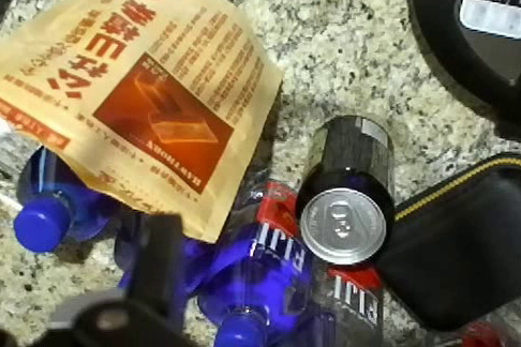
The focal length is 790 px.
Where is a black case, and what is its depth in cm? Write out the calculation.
Position in the image: (481, 245)
Opposite edges: (442, 181), (503, 302)
Size in the image = sqrt((503 - 442)**2 + (302 - 181)**2) = 136 px
Actual size ~ 10.7 cm
Depth = focal length * actual size / size in the image = 790 * 10.7 / 136 = 62.2 cm
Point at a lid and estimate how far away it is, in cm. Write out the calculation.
Position in the image: (43, 216)
Opposite edges: (29, 248), (55, 195)
Size in the image = sqrt((55 - 29)**2 + (248 - 195)**2) = 59 px
Actual size ~ 3.6 cm
Depth = focal length * actual size / size in the image = 790 * 3.6 / 59 = 48.2 cm
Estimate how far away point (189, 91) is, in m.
0.49
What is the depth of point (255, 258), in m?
0.53
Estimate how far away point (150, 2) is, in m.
0.52
